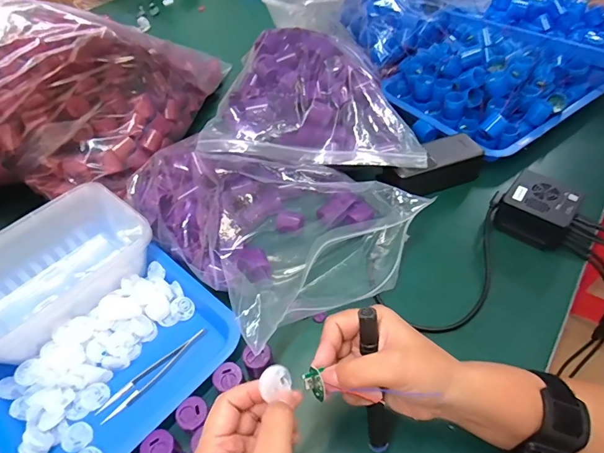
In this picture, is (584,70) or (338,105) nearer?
(338,105)

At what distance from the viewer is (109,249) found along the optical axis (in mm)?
534

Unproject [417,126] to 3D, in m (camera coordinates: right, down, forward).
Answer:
(0.187, -0.162, 0.668)

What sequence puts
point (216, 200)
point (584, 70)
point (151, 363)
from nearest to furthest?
point (151, 363) → point (216, 200) → point (584, 70)

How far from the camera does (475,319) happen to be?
1.501ft

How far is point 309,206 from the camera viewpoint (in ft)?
1.80

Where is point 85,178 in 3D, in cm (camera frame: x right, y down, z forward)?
(-28.8, -6.4, 55.1)

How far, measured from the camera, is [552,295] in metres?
0.47

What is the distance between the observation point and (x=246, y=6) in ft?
3.79

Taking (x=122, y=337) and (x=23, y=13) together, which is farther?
(x=23, y=13)

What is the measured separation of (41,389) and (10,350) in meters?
0.05

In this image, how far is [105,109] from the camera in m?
0.55

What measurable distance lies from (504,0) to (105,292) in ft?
3.10

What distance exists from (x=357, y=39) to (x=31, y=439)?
76.2 cm

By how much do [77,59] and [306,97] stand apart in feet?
1.05

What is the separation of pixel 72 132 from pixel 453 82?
1.858 ft

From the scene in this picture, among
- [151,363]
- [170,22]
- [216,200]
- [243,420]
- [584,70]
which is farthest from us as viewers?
[170,22]

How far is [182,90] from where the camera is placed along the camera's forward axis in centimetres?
66.4

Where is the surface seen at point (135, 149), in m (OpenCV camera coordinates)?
(-0.232, -0.107, 0.575)

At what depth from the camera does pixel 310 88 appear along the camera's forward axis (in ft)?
1.82

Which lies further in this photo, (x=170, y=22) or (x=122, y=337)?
(x=170, y=22)

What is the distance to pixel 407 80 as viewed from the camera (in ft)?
2.30

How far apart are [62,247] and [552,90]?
2.457 ft
